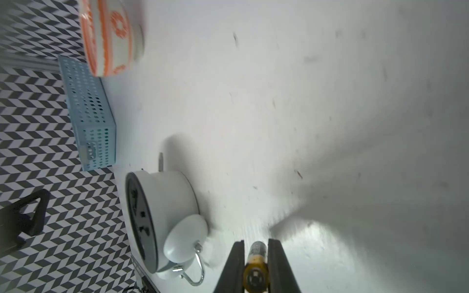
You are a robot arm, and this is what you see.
fingertips to the battery under 1.2 cm? True or false? False
